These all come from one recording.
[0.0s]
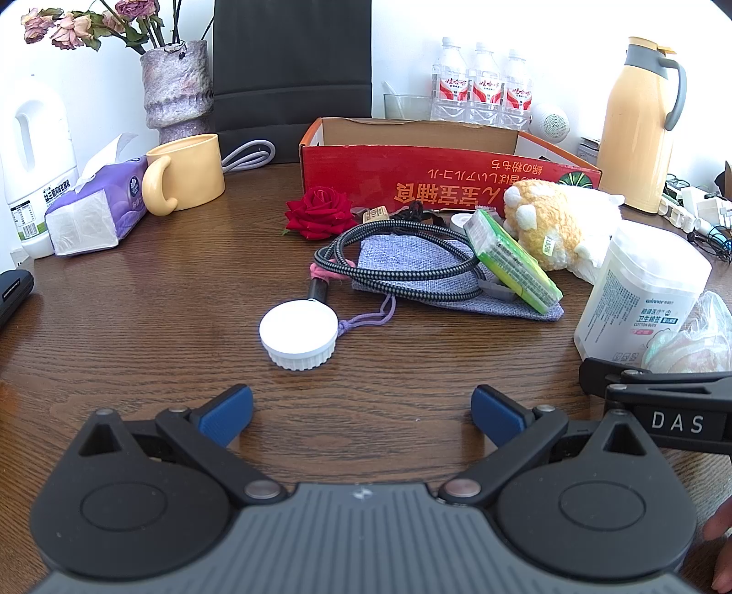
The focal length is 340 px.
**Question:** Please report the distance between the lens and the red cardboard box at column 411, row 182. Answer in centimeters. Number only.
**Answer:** 30.7

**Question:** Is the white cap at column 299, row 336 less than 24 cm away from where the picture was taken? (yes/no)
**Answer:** Yes.

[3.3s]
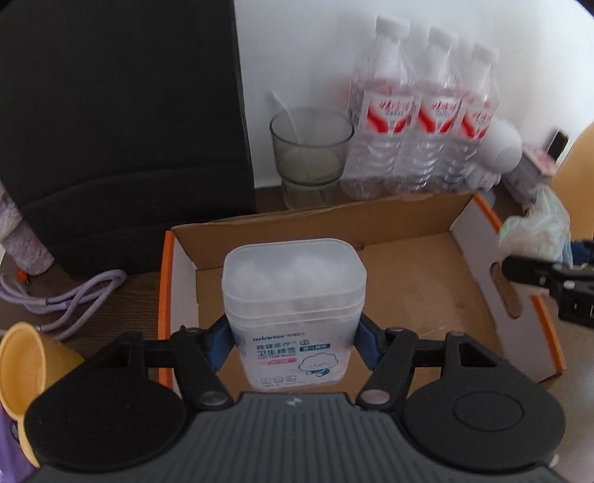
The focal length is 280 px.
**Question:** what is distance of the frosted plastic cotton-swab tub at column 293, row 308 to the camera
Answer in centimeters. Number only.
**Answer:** 10.8

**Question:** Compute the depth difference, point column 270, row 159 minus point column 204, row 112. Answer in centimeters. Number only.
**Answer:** 17.5

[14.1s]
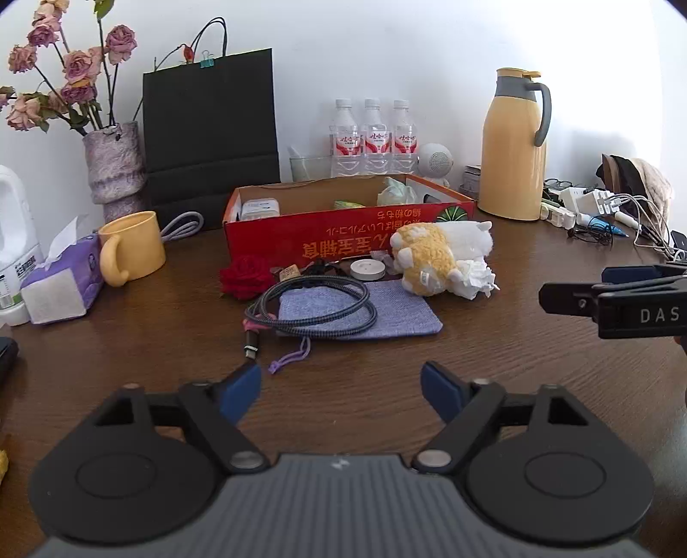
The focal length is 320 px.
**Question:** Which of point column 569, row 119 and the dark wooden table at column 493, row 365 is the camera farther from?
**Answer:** point column 569, row 119

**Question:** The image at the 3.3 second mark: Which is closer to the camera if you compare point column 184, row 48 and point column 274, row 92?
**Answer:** point column 184, row 48

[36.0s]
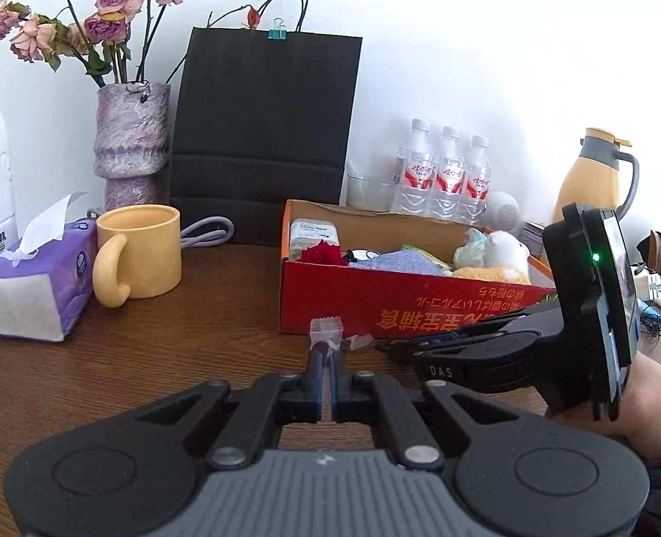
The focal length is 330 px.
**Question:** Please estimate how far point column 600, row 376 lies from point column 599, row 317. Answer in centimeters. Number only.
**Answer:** 2.6

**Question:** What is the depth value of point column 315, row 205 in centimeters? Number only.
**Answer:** 47.2

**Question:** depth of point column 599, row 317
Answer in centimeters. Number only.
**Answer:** 9.8

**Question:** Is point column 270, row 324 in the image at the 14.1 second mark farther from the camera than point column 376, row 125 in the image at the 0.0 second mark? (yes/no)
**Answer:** No.

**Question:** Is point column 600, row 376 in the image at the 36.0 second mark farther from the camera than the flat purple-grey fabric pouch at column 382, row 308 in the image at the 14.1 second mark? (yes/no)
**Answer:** No.

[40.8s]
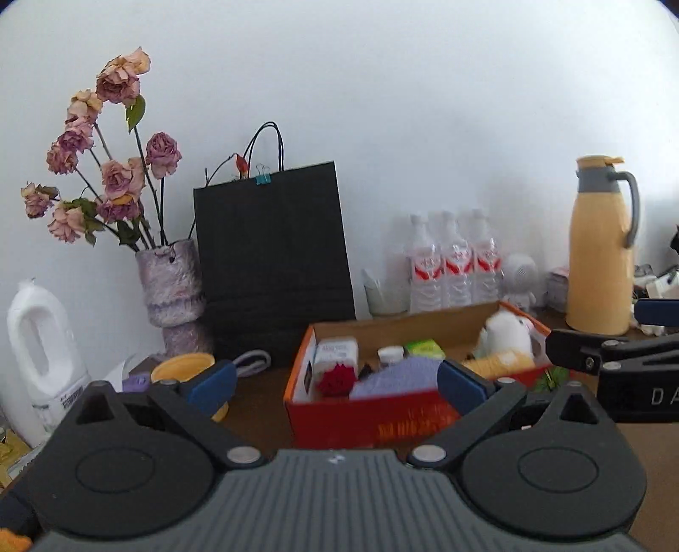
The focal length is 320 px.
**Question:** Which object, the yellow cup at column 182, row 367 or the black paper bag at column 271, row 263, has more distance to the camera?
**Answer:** black paper bag

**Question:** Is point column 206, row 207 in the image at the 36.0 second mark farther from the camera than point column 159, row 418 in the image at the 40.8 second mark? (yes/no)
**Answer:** Yes.

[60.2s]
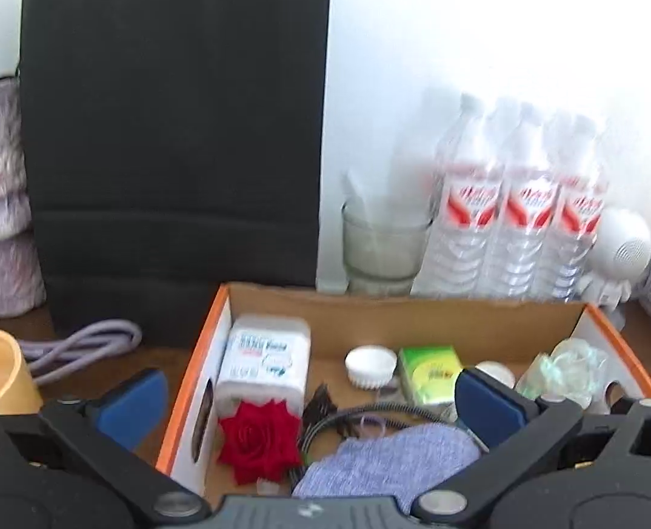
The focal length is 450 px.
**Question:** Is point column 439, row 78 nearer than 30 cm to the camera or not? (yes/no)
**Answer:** No.

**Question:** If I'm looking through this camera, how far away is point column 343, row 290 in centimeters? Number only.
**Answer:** 49.3

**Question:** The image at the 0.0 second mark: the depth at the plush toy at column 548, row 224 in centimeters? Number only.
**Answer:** 21.5

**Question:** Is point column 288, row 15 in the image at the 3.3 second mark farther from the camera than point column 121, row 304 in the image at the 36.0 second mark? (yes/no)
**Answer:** No.

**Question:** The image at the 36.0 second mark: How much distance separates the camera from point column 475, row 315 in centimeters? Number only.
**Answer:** 30.5

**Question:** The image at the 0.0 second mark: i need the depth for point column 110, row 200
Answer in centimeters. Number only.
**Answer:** 26.5

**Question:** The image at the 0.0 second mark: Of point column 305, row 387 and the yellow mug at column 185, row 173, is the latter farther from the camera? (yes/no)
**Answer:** Yes.

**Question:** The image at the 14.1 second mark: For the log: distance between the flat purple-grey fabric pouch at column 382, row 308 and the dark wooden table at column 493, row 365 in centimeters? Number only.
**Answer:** 12.0

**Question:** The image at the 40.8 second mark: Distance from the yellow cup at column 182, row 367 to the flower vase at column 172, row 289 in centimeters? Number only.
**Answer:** 16.9

